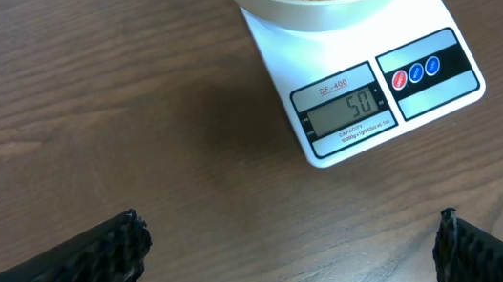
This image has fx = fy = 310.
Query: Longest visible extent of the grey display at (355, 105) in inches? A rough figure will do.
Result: Roughly 2 in at its longest.
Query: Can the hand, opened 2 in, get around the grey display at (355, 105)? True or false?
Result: True.
